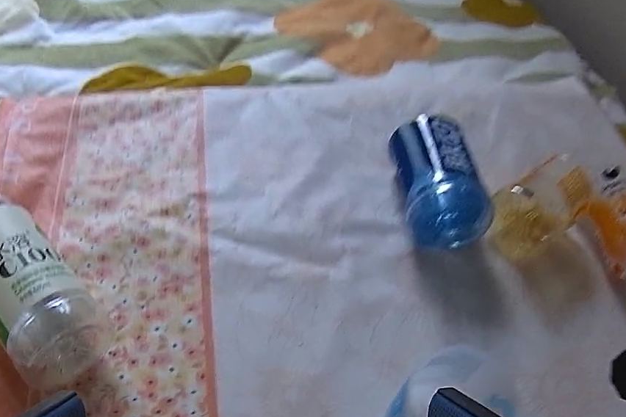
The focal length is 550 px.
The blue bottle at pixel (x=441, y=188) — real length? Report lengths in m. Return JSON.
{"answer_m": 0.100}

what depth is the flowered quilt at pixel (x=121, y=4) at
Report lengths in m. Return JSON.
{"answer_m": 0.861}

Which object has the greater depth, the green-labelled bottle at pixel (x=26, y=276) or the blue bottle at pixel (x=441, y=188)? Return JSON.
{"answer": "blue bottle"}

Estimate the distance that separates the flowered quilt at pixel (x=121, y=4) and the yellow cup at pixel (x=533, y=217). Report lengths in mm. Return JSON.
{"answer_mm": 791}

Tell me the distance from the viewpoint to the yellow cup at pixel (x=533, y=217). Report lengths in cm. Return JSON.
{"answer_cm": 35.9}

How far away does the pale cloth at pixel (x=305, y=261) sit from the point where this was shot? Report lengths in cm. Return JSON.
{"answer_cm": 37.8}

